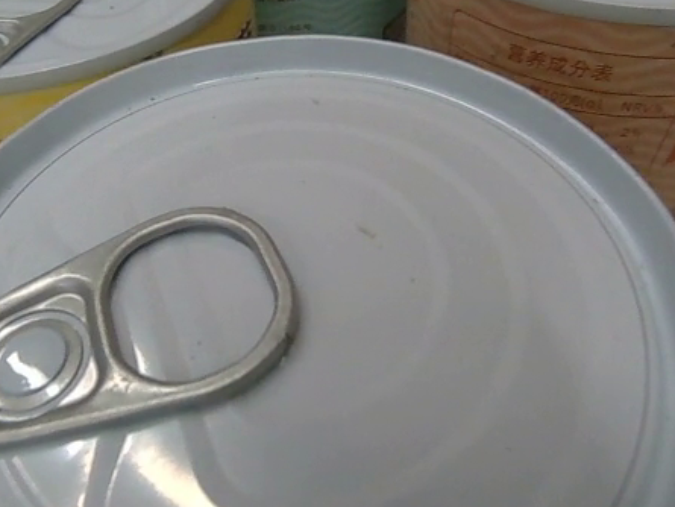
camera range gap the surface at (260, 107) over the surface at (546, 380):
0.021 m
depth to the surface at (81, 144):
0.068 m
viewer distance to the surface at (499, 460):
0.046 m
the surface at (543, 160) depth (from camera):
0.066 m
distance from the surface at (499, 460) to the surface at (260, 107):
0.047 m
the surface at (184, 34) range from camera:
0.085 m
